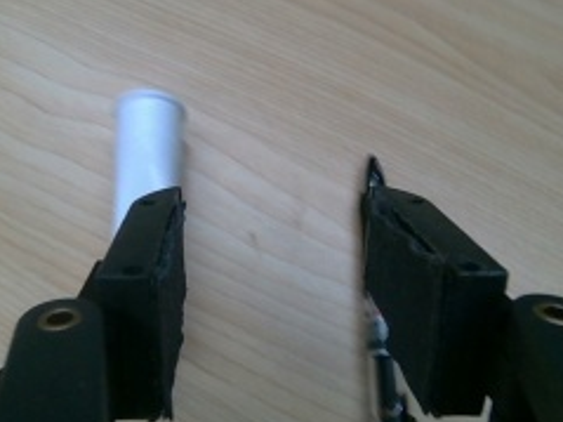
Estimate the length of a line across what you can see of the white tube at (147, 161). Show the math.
Real size ≈ 2.3 cm
Edges: (113, 160), (181, 163)
Size in the image = sqrt((181 - 113)^2 + (163 - 160)^2) = 68 px
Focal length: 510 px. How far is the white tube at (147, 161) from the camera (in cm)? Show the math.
Distance from the camera = focal length * real size / size in the image = 510 * 2.3 / 68 = 17.2 cm
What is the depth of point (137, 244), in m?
0.082
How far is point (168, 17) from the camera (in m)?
0.230
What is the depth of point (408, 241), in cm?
8.2
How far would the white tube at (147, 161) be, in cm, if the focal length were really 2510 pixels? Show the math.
Distance from the camera = focal length * real size / size in the image = 2510 * 2.3 / 68 = 84.9 cm
